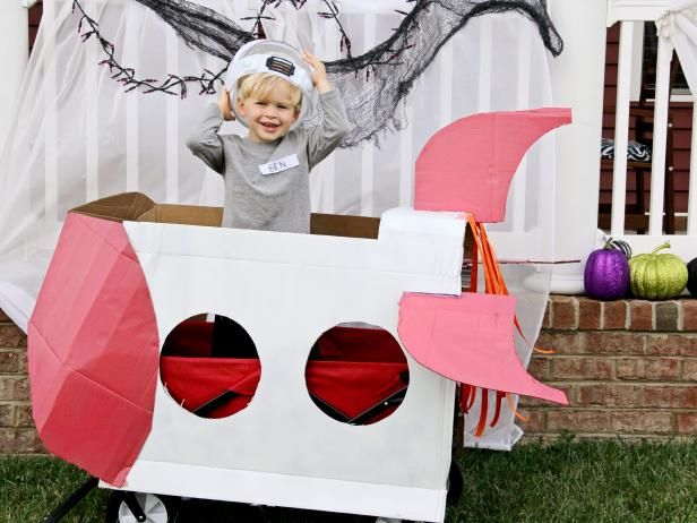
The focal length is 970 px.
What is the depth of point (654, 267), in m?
3.23
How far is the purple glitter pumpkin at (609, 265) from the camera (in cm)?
317.6
